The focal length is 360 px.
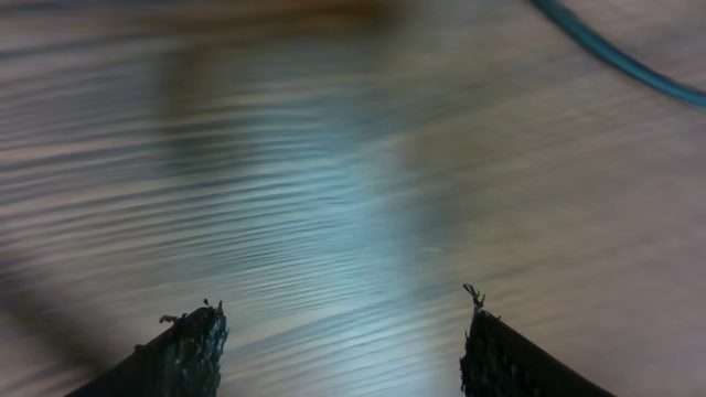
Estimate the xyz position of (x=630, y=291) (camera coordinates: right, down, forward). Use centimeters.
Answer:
(13.9, 4.7, 17.5)

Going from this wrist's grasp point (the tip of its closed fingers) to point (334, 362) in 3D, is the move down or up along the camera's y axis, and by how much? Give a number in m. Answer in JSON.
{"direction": "down", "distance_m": 0.049}

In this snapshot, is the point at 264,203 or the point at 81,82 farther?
the point at 264,203

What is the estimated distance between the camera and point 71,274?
0.13 meters

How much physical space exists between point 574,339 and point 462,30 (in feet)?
0.59

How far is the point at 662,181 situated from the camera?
137 millimetres

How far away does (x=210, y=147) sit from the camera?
0.361 feet

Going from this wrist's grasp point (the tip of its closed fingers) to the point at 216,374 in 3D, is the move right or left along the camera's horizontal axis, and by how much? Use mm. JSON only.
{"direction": "left", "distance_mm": 33}

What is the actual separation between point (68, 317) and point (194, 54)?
12.3 centimetres

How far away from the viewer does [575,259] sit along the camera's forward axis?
0.16 metres

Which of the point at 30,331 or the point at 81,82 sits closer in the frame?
the point at 81,82

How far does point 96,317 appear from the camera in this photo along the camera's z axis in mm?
146

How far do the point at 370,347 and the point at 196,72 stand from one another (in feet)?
0.47

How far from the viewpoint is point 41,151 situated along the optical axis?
0.10 metres

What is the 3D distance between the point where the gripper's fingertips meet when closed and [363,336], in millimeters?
84

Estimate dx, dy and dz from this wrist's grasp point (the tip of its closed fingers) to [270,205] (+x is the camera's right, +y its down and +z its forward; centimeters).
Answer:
(-2.7, -3.2, 2.9)

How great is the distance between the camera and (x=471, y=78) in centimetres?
10.7

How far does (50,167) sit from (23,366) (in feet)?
0.36

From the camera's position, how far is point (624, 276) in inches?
6.59

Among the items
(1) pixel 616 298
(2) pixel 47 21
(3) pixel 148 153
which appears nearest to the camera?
(2) pixel 47 21

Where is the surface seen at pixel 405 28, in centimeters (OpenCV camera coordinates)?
(1.5, -4.6, 9.7)

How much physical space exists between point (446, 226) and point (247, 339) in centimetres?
10.3

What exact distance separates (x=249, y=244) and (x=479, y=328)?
3.29 inches

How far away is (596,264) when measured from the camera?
6.32 inches

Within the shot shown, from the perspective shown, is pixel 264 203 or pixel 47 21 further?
pixel 264 203

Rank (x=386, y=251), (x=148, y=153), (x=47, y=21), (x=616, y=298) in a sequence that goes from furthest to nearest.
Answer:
(x=616, y=298), (x=386, y=251), (x=148, y=153), (x=47, y=21)

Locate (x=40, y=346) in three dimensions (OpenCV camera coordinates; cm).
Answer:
(-13.2, 6.4, 15.2)
